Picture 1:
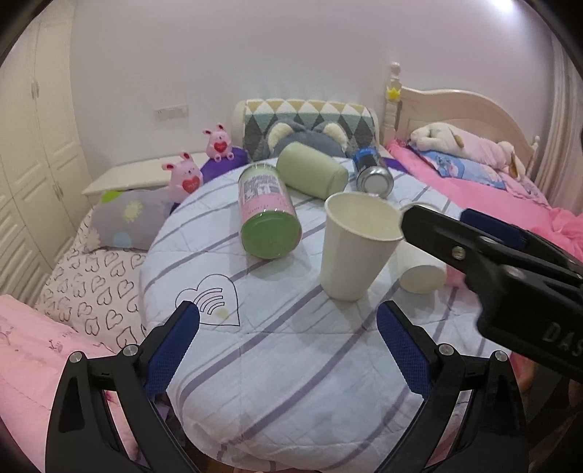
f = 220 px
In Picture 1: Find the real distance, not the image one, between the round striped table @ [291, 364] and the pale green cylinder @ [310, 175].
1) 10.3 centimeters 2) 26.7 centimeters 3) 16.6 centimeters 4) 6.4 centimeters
2
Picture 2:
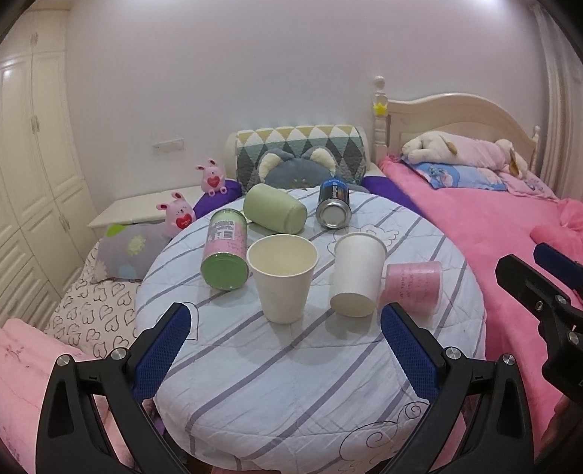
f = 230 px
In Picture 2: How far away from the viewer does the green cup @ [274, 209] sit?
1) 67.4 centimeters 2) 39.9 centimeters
2
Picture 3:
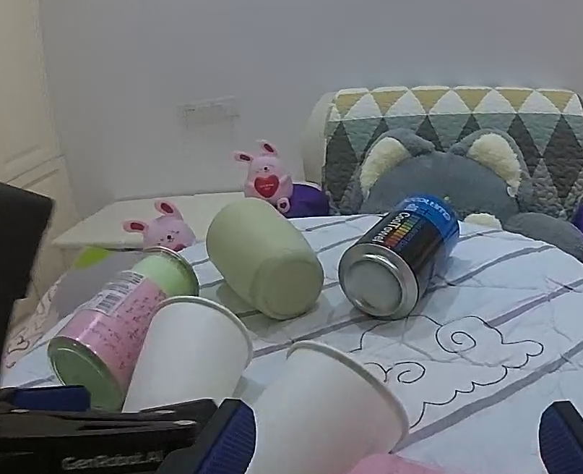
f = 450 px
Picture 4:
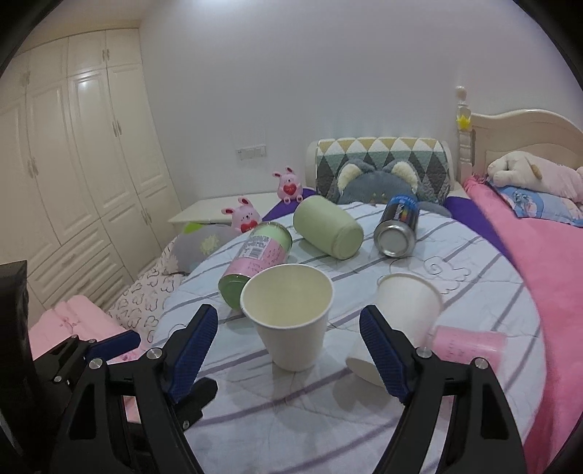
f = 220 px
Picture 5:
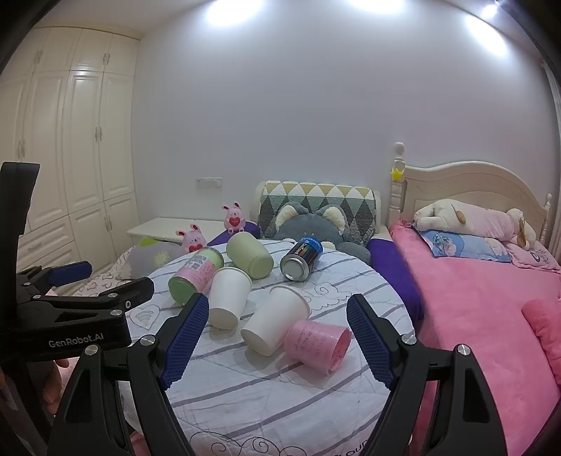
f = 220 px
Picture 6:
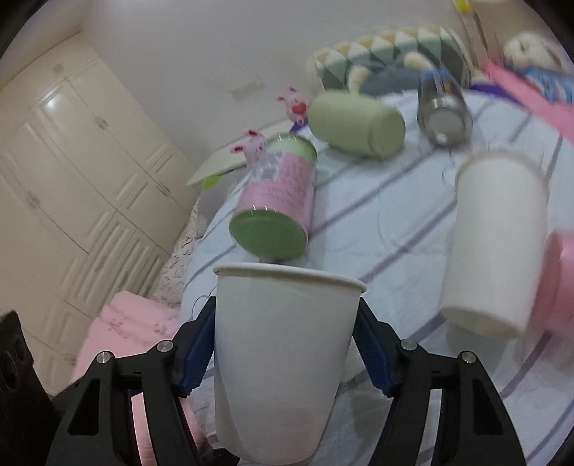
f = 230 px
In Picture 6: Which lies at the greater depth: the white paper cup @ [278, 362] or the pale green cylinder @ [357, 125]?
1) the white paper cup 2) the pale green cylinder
2
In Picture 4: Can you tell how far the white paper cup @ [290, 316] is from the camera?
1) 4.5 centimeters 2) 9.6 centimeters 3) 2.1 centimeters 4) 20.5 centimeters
4
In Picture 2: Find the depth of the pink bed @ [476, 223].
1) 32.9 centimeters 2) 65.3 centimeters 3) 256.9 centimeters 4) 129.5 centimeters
2
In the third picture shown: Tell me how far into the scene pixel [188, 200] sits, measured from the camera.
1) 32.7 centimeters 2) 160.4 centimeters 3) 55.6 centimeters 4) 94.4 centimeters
2
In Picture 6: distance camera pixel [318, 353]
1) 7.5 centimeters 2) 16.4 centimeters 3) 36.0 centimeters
1
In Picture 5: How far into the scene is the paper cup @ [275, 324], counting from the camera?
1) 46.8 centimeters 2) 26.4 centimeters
2
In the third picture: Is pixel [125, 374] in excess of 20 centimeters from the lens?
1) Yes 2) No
1
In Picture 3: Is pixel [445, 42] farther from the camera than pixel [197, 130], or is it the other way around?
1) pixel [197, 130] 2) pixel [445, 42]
1
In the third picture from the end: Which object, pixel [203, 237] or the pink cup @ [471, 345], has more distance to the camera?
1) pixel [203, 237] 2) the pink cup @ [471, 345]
1
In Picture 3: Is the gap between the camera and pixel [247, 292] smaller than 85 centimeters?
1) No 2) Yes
2
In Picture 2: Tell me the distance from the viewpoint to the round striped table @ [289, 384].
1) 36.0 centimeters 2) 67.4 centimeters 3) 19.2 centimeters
3
